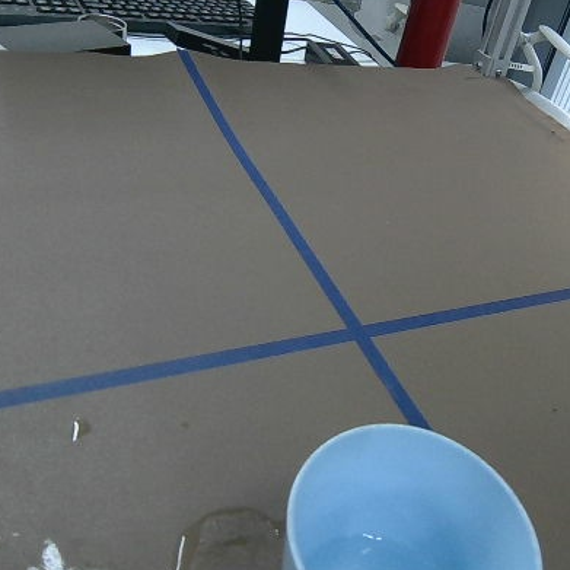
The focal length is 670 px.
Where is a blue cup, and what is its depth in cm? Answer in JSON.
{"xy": [387, 499], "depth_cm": 24.2}
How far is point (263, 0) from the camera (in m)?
0.747
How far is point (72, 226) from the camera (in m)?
0.413
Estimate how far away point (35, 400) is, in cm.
30.5
